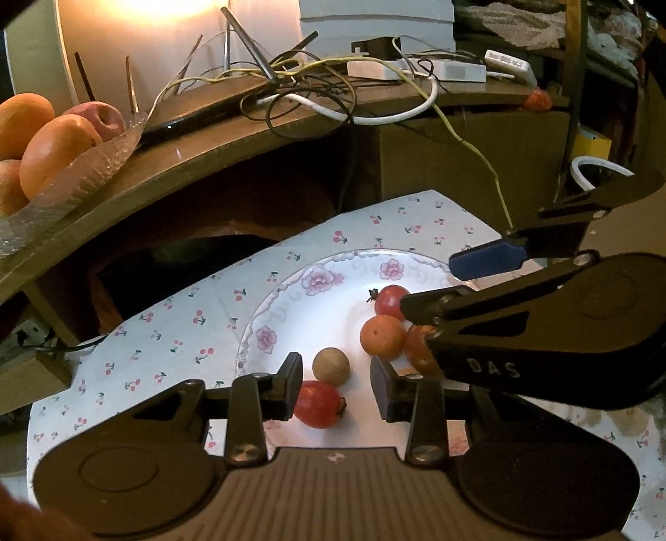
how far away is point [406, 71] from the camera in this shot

0.347 metres

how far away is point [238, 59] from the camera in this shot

0.453 metres

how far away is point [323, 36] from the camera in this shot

0.443 metres

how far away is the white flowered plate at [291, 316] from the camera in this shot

0.230 metres

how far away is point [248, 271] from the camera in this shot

0.291 metres

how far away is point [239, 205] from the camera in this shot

0.320 metres

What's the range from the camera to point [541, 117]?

0.354 metres

